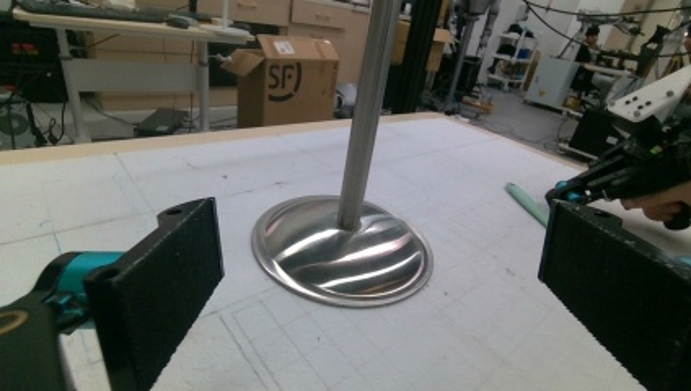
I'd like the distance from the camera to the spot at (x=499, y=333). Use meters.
It's 0.239 m away.
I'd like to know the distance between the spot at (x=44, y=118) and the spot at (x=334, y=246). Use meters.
I get 2.271 m.
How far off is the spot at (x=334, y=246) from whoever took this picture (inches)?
Roughly 11.0 in from the viewpoint.
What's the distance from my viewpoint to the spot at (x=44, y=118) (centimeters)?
185.2 cm from the camera.
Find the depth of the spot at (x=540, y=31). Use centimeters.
That's 389.8 cm.
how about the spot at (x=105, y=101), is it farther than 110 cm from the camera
yes
